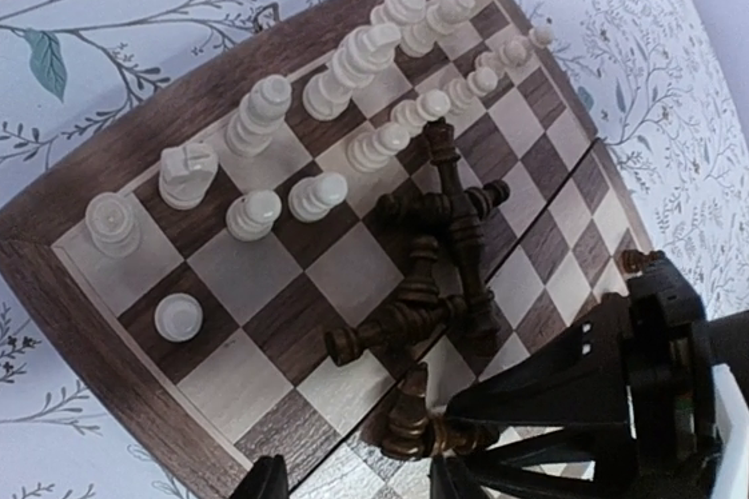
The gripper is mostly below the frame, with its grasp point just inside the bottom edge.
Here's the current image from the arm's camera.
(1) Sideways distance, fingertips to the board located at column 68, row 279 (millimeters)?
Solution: 95 millimetres to the left
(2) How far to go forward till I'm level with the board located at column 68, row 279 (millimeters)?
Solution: 48 millimetres
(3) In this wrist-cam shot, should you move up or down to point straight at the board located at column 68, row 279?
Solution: up
